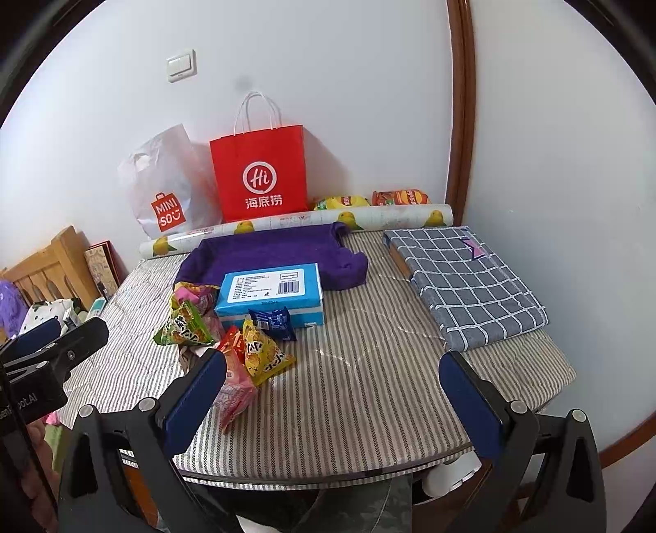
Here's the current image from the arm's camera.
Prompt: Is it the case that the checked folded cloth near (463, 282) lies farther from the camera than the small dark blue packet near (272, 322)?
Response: Yes.

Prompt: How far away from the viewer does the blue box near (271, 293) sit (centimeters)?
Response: 34.8 centimeters.

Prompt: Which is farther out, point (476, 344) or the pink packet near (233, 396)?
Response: Point (476, 344).

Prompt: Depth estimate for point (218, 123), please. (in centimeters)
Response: 54.4 centimeters.

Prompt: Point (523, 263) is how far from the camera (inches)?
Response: 19.4 inches.

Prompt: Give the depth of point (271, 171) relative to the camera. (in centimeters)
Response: 55.6 centimeters.

